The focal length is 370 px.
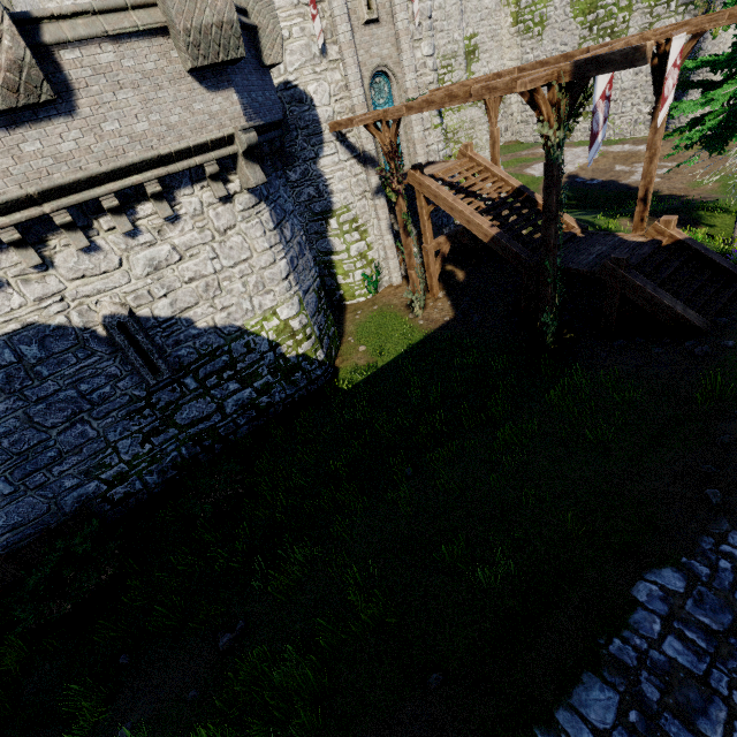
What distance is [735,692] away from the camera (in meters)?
3.68

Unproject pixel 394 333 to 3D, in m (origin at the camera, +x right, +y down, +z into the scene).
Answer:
(1.13, -1.53, 16.06)

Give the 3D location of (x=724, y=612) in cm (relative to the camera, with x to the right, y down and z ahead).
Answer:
(400, 273, 414)

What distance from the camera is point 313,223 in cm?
1720

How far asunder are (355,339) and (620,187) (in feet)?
63.6

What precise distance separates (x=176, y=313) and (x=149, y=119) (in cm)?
458

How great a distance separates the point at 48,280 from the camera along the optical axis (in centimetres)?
850

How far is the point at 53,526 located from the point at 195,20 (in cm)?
1311

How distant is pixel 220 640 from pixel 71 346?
25.3 feet

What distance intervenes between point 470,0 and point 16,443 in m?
41.2

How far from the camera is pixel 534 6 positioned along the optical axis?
30516 millimetres

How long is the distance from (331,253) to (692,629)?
17.2m

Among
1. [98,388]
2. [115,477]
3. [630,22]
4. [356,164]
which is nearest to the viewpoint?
[98,388]

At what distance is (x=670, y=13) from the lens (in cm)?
2498

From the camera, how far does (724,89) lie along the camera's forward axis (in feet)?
37.6

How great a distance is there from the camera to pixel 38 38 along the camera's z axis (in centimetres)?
680

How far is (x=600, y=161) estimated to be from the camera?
2625 centimetres

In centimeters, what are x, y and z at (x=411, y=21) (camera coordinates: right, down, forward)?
(182, -1465, 1555)

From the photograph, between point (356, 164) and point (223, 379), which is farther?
point (356, 164)

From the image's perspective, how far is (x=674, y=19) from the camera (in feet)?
82.0

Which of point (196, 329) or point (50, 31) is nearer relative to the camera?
point (50, 31)

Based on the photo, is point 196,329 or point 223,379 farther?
point 223,379

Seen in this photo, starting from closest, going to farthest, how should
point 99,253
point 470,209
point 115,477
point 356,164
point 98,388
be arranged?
point 99,253 < point 98,388 < point 115,477 < point 470,209 < point 356,164
